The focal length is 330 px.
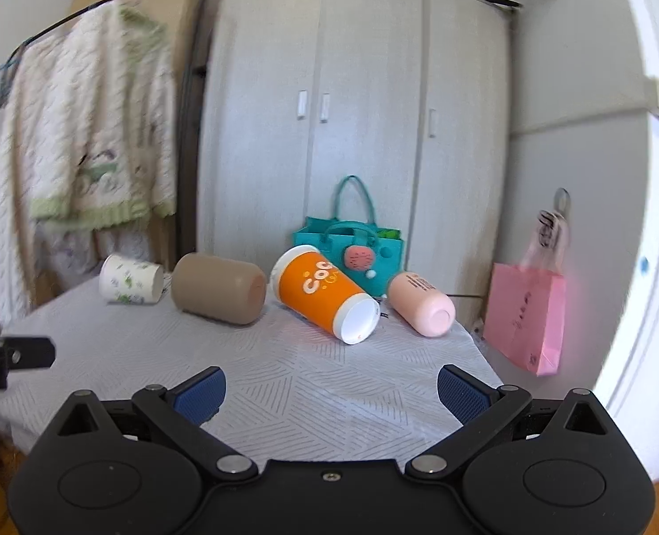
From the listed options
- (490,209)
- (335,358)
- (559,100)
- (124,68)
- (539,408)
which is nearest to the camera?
(539,408)

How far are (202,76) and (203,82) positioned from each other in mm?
25

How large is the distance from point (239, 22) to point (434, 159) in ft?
2.66

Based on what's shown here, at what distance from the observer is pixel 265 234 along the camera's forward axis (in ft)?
3.42

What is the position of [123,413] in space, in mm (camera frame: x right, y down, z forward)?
(-57, 39, 71)

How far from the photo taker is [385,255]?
87.7 centimetres

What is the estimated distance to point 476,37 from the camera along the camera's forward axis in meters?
0.91

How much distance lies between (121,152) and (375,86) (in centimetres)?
77.9

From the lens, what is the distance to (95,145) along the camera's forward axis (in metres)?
0.61

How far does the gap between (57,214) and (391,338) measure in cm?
71.3

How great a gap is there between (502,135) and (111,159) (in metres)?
1.24

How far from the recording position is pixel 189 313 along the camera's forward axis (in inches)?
15.70

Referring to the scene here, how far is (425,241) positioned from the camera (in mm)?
1097

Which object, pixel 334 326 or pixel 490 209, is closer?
pixel 334 326

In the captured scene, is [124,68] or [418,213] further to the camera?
[418,213]

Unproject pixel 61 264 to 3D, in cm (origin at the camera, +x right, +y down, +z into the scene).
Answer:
(-116.3, -4.3, 108.5)

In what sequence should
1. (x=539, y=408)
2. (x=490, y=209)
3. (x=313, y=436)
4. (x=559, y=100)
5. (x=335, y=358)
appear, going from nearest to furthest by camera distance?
(x=539, y=408) < (x=313, y=436) < (x=335, y=358) < (x=559, y=100) < (x=490, y=209)

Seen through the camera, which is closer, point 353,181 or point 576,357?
point 576,357

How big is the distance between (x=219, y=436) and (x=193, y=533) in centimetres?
19.7

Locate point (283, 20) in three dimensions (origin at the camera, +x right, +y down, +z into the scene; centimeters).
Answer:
(-15.1, -82.8, 86.0)

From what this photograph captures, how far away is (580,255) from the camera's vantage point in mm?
665

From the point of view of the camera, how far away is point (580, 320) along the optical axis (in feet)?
2.09

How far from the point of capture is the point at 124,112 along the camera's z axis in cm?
67.0
